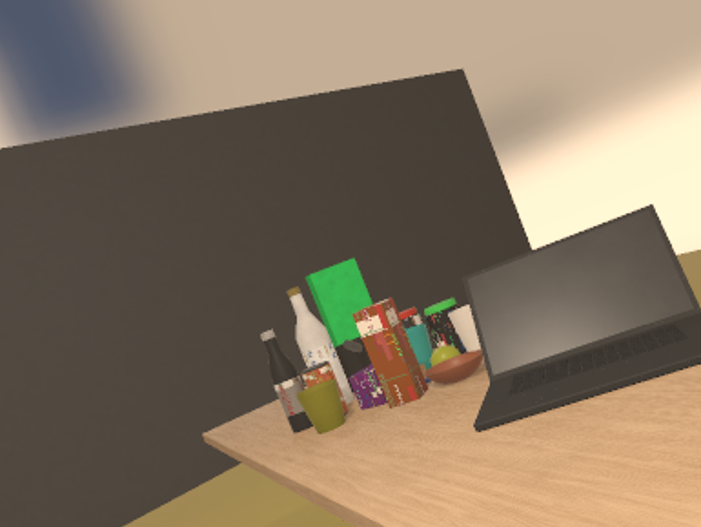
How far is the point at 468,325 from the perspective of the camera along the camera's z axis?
1.463 metres

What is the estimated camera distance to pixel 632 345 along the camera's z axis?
0.967 meters

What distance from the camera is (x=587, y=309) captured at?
1092 millimetres

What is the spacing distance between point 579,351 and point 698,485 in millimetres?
571

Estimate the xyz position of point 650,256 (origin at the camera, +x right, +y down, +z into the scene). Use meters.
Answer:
(0.502, -0.012, 1.082)

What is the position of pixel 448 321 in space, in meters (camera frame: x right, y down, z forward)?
(0.233, 0.139, 1.546)

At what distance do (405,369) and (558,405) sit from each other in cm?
45.2

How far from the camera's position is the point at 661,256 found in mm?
1073

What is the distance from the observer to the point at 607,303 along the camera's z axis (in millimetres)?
1080

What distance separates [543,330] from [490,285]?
0.137 meters

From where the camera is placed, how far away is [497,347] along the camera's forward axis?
1.136 meters

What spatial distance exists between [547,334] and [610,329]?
104 millimetres

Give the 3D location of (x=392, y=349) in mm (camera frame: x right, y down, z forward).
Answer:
(82, 168, 1277)

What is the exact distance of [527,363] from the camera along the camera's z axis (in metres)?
1.098

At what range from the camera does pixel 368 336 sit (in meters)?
1.292

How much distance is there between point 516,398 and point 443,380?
334mm

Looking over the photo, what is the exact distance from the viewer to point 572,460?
66.0 centimetres

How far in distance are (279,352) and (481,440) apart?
69.0cm
